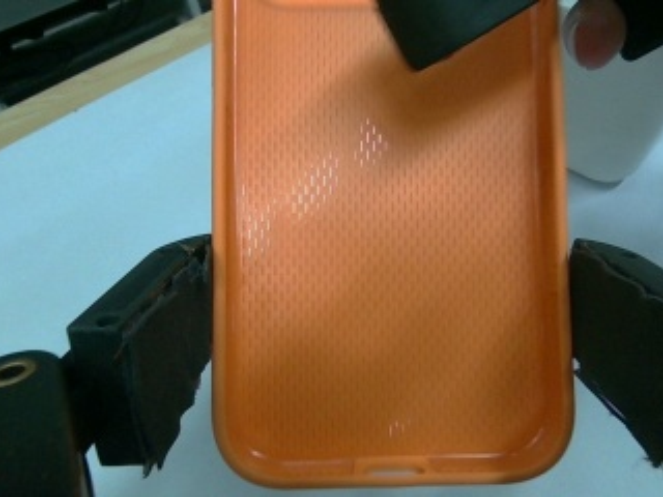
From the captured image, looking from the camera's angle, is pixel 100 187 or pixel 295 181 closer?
pixel 295 181

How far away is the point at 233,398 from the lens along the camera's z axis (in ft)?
0.30

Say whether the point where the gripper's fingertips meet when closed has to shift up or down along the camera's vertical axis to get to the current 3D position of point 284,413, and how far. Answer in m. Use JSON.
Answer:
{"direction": "down", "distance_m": 0.026}

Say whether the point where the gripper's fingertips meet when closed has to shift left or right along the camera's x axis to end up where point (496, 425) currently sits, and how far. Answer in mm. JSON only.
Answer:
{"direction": "right", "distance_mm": 20}

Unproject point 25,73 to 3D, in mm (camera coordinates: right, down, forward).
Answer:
(-1126, -646, 1692)

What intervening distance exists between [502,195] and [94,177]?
11.89 inches

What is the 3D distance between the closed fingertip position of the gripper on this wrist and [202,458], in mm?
133

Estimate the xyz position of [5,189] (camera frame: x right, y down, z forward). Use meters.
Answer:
(-0.226, -0.041, 0.318)

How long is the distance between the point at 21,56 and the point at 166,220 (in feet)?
6.50

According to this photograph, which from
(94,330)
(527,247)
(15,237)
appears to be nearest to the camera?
(94,330)

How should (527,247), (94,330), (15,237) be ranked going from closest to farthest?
(94,330), (527,247), (15,237)

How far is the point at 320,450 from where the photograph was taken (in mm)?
92

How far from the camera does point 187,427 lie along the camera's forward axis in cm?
20.2

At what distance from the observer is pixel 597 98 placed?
0.728 feet

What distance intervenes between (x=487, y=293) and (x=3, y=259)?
0.972 ft

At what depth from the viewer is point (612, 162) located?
0.799 ft

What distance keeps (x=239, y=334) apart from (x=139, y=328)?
0.03 meters

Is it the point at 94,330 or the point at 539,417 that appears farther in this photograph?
the point at 539,417

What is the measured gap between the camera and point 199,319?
8.4 cm

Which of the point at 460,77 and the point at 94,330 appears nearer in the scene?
the point at 94,330

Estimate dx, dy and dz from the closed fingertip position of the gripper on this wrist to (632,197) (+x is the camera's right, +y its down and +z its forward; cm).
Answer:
(16.1, -3.7, 14.1)

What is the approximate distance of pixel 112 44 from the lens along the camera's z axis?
1779 millimetres

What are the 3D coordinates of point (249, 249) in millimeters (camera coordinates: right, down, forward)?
(-16, 0, 92)

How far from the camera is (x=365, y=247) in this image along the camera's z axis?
0.299ft

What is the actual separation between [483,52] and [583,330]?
0.06 meters

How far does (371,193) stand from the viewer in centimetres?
9.3

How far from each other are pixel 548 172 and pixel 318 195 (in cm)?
4.8
